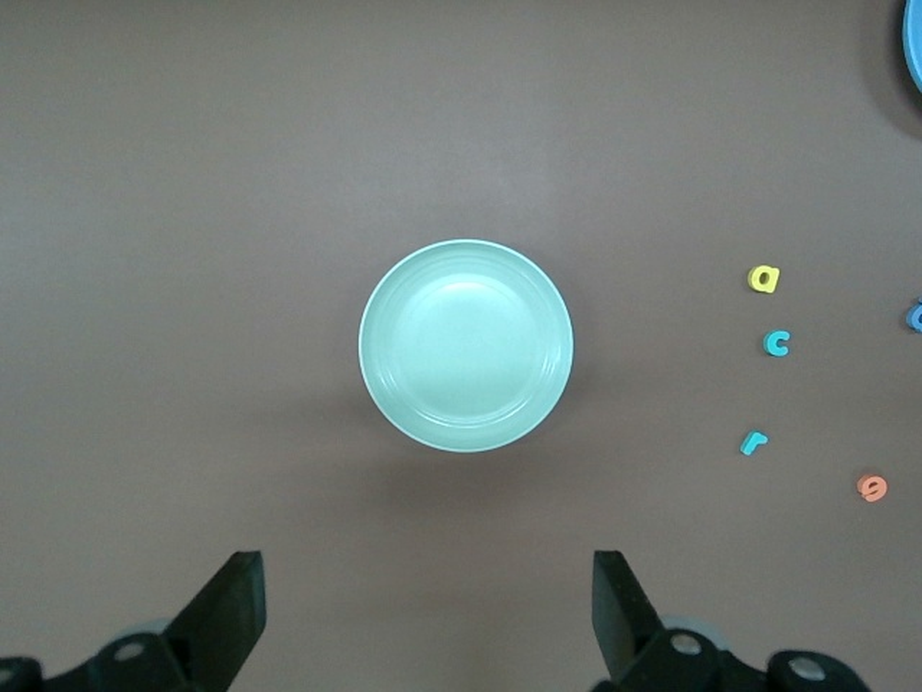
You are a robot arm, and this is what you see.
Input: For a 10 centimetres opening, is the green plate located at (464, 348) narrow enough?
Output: No
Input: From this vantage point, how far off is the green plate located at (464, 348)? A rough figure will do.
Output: 53 centimetres
